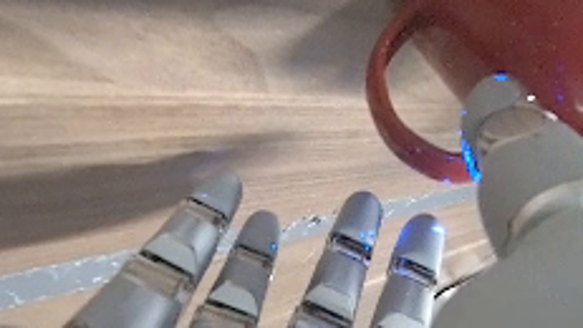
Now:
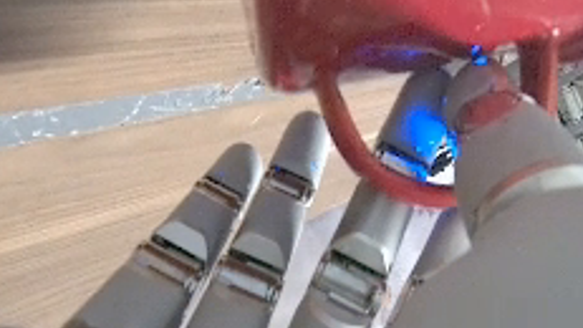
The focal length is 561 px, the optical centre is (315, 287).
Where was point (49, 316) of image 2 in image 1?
out of view
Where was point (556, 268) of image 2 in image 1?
moved
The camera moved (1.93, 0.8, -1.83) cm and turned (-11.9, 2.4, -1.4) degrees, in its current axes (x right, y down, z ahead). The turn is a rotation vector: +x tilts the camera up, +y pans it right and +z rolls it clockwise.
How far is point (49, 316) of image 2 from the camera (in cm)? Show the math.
Same point in image 1: out of view, so can't triangulate
Depth by eye ≈ 40.6 cm
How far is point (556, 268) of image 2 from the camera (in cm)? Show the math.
Same point in image 1: it moved, so can't triangulate
Depth by eye ≈ 6.3 cm
